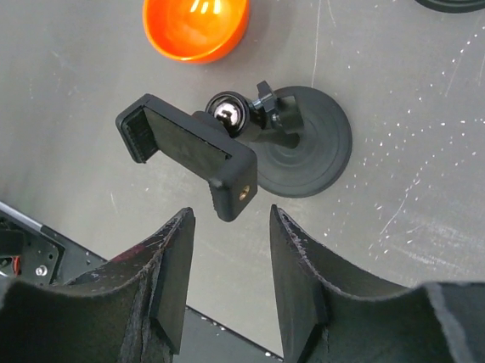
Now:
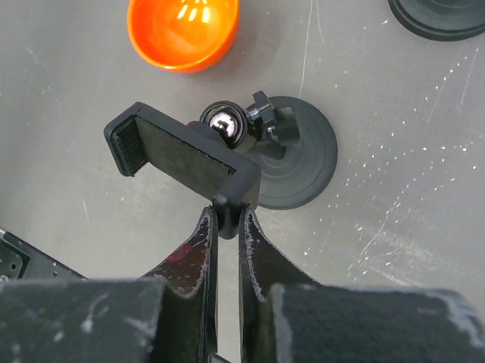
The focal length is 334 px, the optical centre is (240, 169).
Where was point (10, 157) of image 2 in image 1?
[43, 155]
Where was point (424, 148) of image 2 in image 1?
[442, 124]
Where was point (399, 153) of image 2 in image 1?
[417, 130]
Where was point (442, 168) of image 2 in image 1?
[463, 142]
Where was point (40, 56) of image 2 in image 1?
[65, 59]
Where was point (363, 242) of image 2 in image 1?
[382, 221]
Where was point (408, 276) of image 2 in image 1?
[430, 253]
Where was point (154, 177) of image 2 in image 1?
[175, 167]
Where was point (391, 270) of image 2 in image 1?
[413, 249]
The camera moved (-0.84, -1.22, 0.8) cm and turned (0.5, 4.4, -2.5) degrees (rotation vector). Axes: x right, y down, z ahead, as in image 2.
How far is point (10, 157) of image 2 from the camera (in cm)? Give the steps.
Same point in image 1: (43, 155)
Lens distortion: small
With the camera's turn undone = (43, 155) rotated by (-0.5, -4.4, 2.5) degrees = (8, 148)
Parallax in y = 148 - 157 = -9 px, too small to triangulate
Depth by eye ≈ 41.9 cm
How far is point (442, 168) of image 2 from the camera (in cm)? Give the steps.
Same point in image 1: (463, 142)
Lens distortion: small
With the camera's turn undone = (463, 142) rotated by (-0.5, -4.4, 2.5) degrees = (428, 155)
Parallax in x = 428 - 442 = -14 px
Pixels from centre = 428 - 240 = 188 px
Depth = (focal length · move right - pixels from centre · move ahead) / parallax = (334 · (-0.84) - 188 · 0.8) / (-14) = (-280.56 - 150.4) / (-14) = -430.96 / (-14) = 30.8 cm
